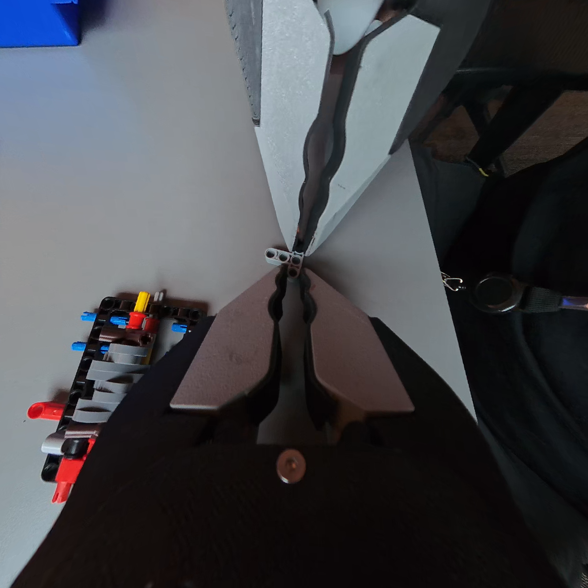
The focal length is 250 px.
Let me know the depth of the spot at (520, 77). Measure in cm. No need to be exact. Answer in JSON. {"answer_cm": 24}
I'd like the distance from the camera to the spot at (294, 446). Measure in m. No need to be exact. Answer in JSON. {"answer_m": 0.05}
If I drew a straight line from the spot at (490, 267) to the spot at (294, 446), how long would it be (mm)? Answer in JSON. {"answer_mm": 237}
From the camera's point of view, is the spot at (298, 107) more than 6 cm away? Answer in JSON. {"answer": true}
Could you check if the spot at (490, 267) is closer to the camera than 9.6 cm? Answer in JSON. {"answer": false}
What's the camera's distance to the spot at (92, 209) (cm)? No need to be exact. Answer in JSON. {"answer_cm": 16}
